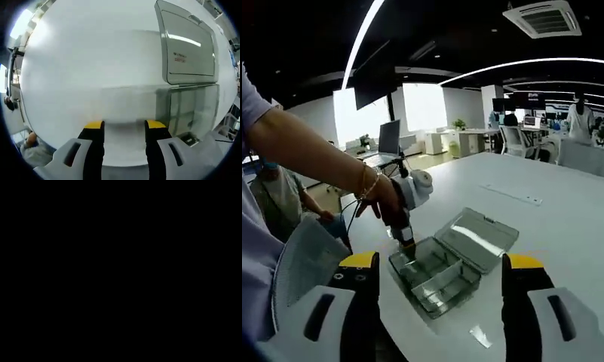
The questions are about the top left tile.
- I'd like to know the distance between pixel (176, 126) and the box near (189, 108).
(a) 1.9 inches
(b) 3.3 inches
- (a)
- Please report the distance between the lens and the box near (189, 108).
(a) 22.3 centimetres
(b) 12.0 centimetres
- (b)
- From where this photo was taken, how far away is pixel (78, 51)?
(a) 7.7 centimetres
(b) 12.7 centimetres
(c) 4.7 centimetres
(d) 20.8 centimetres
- (b)
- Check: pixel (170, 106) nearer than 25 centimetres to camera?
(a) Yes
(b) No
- (a)
